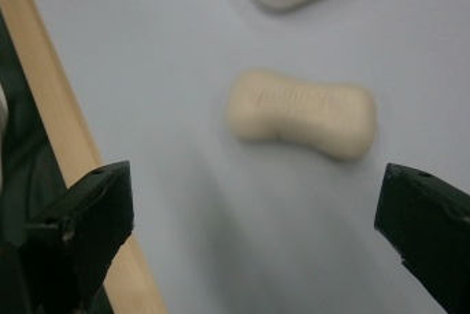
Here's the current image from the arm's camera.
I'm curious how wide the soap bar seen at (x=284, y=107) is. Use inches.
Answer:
1.5 in
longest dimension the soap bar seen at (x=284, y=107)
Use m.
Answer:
0.088 m
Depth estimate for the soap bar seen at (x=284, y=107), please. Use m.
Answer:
0.177 m
